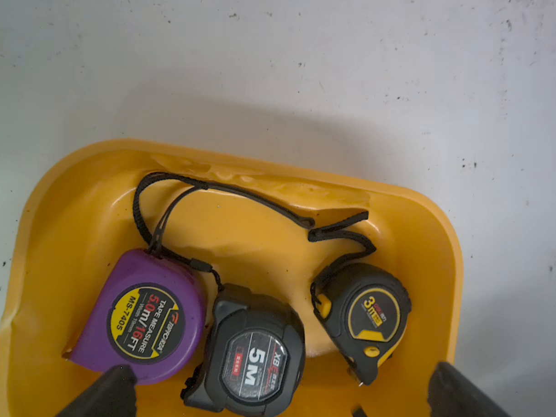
box pixel:
(x=452, y=275)
point (x=280, y=242) z-depth:
23 centimeters
depth at point (x=111, y=359):
18 centimeters
